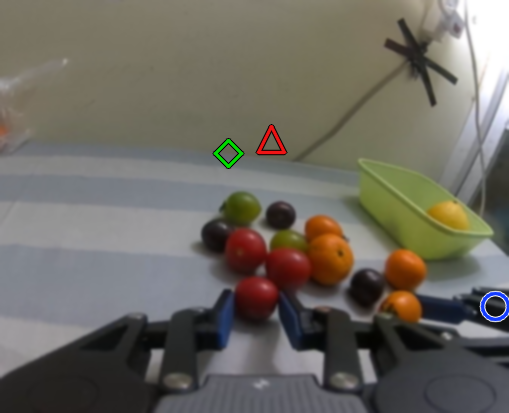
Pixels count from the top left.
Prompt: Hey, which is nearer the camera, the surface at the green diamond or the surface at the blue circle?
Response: The surface at the blue circle.

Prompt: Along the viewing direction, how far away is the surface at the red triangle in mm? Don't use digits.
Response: Four hundred thirty-eight millimetres.

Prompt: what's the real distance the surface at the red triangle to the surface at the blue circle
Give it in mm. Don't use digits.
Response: Three hundred seventy-seven millimetres.

